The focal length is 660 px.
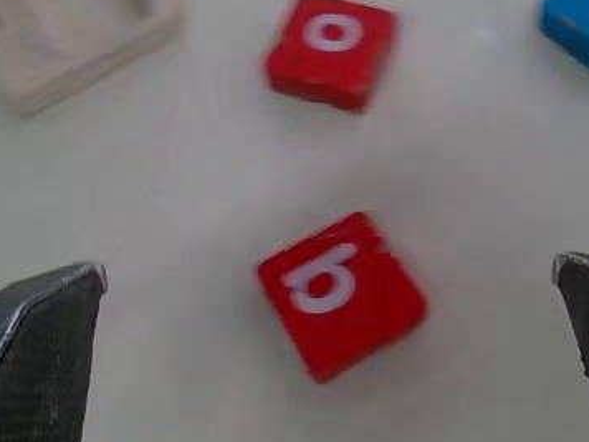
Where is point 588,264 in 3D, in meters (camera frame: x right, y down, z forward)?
(0.043, 0.006, 0.096)

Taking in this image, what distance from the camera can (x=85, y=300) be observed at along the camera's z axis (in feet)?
0.302

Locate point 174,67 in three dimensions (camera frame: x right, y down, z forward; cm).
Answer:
(-3.7, -4.7, 20.1)

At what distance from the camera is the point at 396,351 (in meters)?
0.150

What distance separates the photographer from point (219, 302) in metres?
0.158

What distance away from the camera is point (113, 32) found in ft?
0.685

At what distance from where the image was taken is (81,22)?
21.3cm

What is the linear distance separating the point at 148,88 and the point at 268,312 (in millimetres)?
83

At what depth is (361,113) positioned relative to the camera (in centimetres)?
18.6

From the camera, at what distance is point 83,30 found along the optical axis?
0.211 metres

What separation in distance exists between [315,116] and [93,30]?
81 millimetres

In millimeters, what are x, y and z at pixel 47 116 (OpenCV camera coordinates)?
(-75, -31, 196)

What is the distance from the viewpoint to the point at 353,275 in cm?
14.9

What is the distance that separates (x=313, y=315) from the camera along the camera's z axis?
0.145 meters

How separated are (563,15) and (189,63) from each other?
0.109m

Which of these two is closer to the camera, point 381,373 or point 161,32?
point 381,373

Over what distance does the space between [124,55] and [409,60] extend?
0.286 ft

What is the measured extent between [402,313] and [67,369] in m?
0.080

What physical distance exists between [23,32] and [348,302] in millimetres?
144
